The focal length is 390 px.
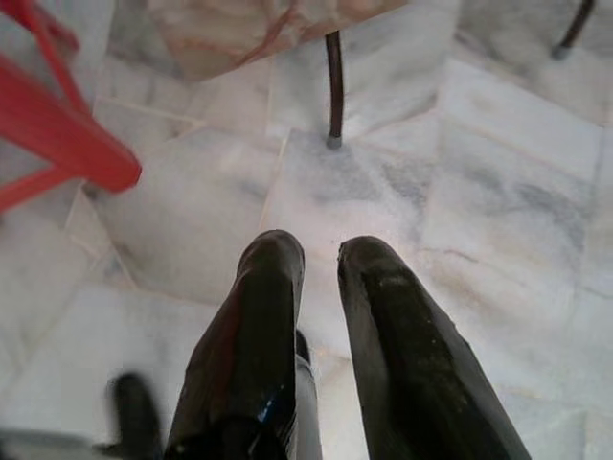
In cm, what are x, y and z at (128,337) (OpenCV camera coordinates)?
(-28.2, 18.1, 62.4)

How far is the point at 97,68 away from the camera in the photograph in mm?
707

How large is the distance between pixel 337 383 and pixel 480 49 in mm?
689

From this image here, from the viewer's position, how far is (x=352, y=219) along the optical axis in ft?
2.167

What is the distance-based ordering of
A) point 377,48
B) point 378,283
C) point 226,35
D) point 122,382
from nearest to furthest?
1. point 378,283
2. point 226,35
3. point 122,382
4. point 377,48

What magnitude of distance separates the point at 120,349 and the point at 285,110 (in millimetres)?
494

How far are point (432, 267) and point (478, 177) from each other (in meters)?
0.186

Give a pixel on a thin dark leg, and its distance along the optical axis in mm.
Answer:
(332,91), 575 mm

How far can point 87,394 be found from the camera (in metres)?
0.609

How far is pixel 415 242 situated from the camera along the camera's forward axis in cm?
65.7

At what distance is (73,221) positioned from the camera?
65.5cm

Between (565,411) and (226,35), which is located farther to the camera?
(565,411)

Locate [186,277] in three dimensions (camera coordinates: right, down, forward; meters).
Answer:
(-0.193, 0.085, 0.640)

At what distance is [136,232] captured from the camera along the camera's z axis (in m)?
0.653

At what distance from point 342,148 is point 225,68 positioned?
0.300m

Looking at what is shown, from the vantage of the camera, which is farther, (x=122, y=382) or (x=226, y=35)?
(x=122, y=382)

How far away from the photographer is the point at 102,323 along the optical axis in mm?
627

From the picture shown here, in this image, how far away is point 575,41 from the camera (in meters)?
0.746
